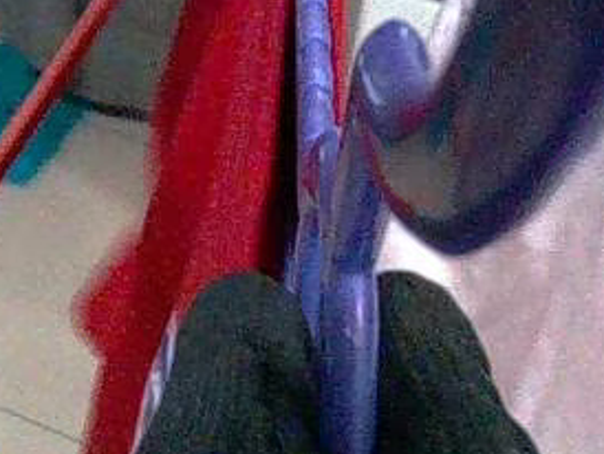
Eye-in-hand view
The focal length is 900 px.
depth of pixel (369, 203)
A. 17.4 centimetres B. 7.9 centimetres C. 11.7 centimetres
B

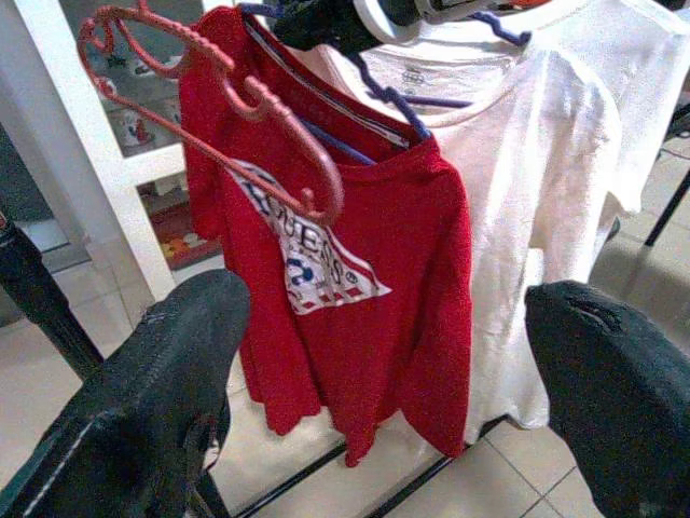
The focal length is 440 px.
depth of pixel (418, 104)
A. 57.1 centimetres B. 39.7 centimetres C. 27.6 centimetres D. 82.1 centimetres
B

